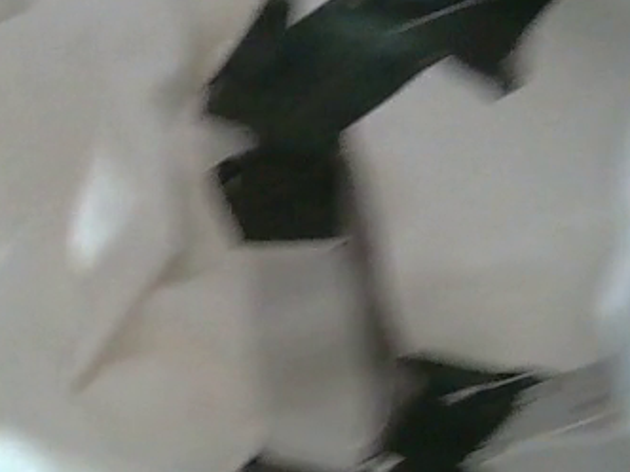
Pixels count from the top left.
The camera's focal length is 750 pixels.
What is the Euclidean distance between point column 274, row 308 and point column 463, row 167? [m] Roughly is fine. ~0.06 m
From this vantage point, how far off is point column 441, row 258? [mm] Looks like 202 mm.
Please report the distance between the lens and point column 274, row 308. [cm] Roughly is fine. 21 cm.
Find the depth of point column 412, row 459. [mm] Estimated at 191 mm.
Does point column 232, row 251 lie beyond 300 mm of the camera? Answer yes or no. no
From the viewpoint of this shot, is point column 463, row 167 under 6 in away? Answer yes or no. no
